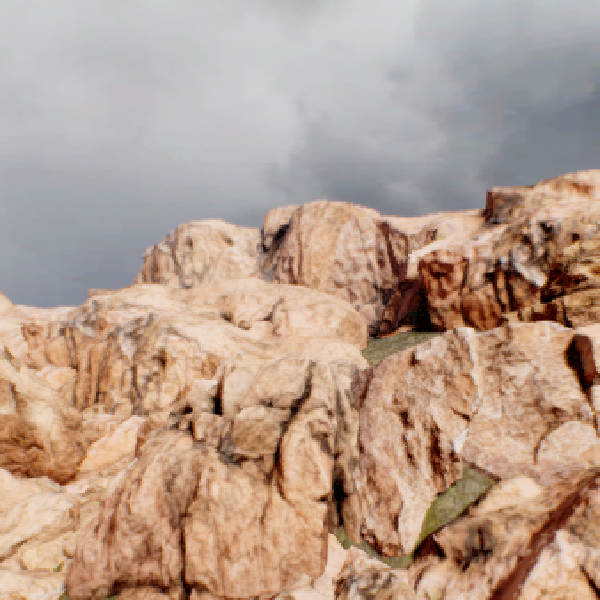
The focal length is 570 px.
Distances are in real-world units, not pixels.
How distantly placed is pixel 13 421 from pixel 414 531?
3800 centimetres

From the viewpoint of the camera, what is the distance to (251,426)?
2227 centimetres

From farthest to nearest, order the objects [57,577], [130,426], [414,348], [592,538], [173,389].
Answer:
[173,389] > [130,426] > [57,577] > [414,348] > [592,538]

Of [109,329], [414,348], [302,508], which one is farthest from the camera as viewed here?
[109,329]

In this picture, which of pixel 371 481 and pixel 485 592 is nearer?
pixel 485 592

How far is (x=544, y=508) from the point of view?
53.9ft

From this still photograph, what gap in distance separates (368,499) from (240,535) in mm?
4977

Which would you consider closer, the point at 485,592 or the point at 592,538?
the point at 592,538

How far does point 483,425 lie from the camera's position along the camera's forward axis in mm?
21377

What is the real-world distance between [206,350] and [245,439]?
152 feet

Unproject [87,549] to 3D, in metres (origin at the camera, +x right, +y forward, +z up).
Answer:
(-8.80, 22.70, -10.46)

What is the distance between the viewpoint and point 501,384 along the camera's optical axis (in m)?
22.2

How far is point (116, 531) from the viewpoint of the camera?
854 inches

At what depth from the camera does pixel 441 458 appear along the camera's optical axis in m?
19.7

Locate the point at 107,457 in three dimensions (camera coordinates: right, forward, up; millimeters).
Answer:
(-18020, 52784, -15122)

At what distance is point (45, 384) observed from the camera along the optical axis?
59371 millimetres

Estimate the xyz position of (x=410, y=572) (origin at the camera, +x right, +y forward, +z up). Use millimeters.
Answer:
(3702, 17484, -9138)

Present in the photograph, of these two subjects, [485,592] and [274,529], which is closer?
[485,592]

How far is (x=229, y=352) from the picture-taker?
68985 mm

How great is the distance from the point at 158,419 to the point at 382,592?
1669 centimetres

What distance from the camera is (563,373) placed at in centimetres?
2092

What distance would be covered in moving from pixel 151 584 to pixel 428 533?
427 inches

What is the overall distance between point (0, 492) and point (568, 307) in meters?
40.3
